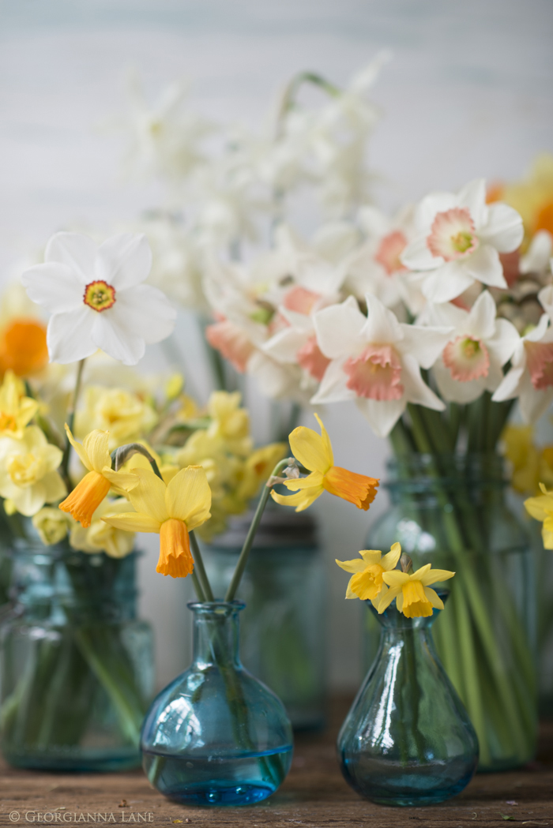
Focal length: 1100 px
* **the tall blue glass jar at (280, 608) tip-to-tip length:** 0.149m.
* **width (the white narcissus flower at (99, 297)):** 0.068m.
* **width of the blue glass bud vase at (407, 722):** 0.061m.
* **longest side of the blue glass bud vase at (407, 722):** 0.099m.
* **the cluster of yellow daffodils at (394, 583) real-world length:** 0.053m.
